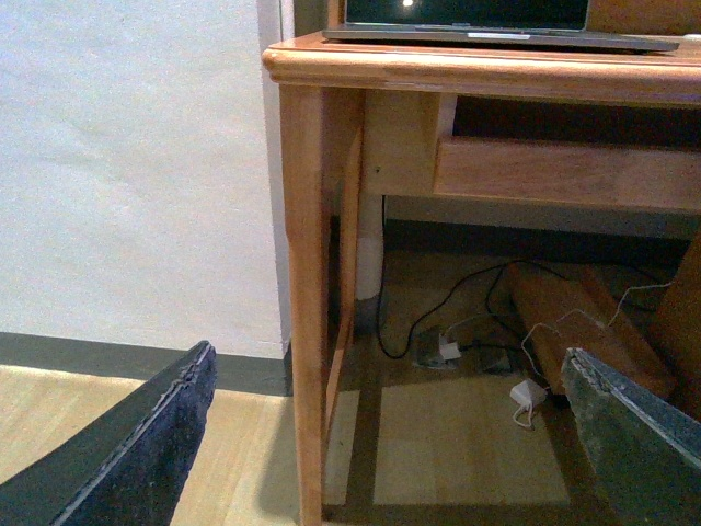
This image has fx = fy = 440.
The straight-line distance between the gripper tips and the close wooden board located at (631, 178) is 34.5 centimeters.
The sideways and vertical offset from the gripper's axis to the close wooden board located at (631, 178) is 21.9 centimeters to the right and 4.2 centimeters down.
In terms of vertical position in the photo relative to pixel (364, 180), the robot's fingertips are further down.
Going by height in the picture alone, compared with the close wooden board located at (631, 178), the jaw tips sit lower.
